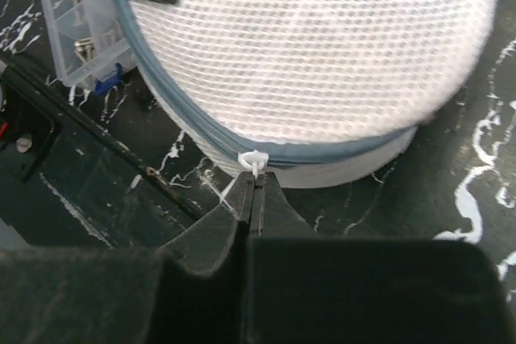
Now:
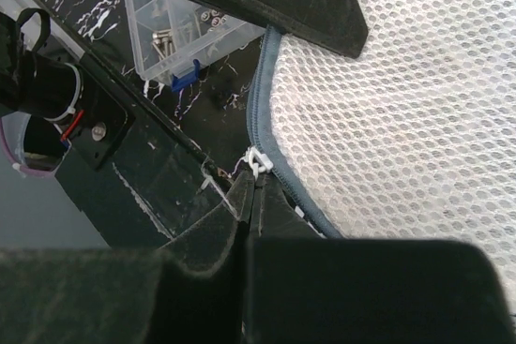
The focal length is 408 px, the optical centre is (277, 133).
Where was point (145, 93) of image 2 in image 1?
[71, 101]
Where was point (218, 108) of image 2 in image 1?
[143, 109]
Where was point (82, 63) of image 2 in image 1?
[3, 76]
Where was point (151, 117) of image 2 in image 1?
[78, 124]
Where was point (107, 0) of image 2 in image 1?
[28, 13]
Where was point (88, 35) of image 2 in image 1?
[9, 48]
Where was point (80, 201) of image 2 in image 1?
[7, 215]
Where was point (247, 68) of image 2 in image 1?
hidden
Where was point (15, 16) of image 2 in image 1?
out of view
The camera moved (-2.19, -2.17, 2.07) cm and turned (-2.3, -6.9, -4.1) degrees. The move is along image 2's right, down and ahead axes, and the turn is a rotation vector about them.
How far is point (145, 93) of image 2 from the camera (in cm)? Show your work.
In image 1: (71, 101)
Lens distortion: small
With the camera's turn undone = (71, 101) rotated by (2.3, 6.9, 4.1) degrees = (132, 74)
Disparity in y = 74 − 93 = -19 px
Pixels from centre = 74 − 133 = -59 px
Depth = (focal length × move down − pixels from centre × move ahead) / disparity = (408 × (-2.17) − (-59) × 2.07) / (-19) = (-885.36 − (-122.13)) / (-19) = -763.23 / (-19) = 40.2 cm
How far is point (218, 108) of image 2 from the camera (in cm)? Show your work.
In image 1: (143, 109)
Lens distortion: small
With the camera's turn undone = (143, 109) rotated by (2.3, 6.9, 4.1) degrees = (198, 86)
Disparity in y = 86 − 108 = -22 px
Pixels from centre = 86 − 133 = -47 px
Depth = (focal length × move down − pixels from centre × move ahead) / disparity = (408 × (-2.17) − (-47) × 2.07) / (-22) = (-885.36 − (-97.29)) / (-22) = -788.07 / (-22) = 35.8 cm
